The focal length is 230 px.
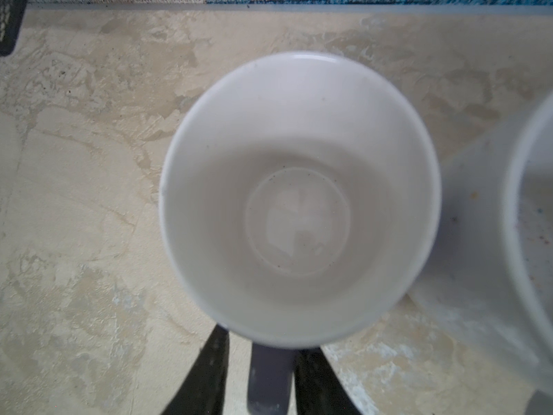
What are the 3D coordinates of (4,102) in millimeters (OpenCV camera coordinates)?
(-270, -98, 211)

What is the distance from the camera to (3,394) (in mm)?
163

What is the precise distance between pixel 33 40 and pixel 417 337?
40.9 cm

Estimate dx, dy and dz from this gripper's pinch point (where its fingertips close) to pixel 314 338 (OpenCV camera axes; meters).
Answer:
(0.018, -0.016, -0.030)

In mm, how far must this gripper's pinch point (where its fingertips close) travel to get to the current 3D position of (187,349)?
87

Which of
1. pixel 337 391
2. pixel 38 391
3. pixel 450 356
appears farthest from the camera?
pixel 38 391

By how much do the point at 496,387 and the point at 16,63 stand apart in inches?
17.72

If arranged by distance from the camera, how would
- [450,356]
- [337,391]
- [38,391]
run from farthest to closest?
[38,391] → [450,356] → [337,391]

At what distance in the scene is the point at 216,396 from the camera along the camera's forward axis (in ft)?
0.224

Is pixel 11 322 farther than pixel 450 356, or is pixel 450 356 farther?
pixel 11 322

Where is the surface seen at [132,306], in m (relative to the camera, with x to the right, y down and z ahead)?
(-0.104, 0.067, 0.161)

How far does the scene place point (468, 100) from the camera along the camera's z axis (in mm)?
157

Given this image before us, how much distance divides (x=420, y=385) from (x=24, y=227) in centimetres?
30.7

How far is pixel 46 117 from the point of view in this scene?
0.201 meters

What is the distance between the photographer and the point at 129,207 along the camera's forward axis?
175mm

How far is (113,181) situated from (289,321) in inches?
7.14

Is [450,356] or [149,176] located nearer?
[450,356]

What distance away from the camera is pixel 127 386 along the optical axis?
6.03 inches

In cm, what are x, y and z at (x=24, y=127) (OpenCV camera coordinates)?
(-23.7, -7.0, 20.2)

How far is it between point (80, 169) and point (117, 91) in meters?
0.071

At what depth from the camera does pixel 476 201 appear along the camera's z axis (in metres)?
0.064

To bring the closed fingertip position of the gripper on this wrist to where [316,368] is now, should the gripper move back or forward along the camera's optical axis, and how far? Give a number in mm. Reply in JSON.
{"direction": "back", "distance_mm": 26}

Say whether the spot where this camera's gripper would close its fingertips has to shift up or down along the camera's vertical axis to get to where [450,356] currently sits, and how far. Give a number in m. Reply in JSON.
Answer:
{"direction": "down", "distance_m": 0.027}

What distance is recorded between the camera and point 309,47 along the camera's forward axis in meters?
0.178

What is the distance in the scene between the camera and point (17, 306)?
0.173 meters

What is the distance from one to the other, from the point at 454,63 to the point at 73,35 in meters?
0.328
